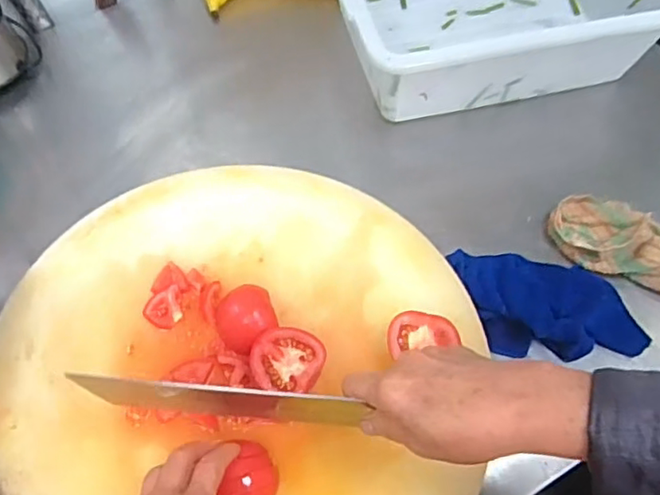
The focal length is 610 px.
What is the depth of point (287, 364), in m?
0.516
